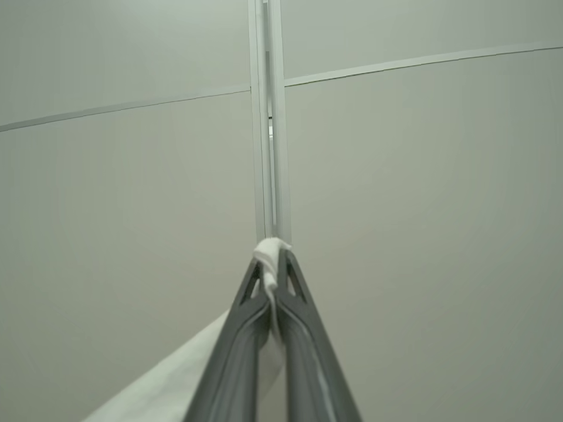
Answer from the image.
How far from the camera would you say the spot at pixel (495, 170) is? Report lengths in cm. That's 54.9 cm.
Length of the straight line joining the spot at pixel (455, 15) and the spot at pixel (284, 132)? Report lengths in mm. It comes to 397 mm.
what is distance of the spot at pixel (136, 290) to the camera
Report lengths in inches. Around 24.9 in.
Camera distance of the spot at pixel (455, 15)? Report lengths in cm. About 58.7 cm from the camera.
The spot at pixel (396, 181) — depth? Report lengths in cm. It's about 57.8 cm away.
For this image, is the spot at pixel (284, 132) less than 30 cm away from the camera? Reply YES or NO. NO.
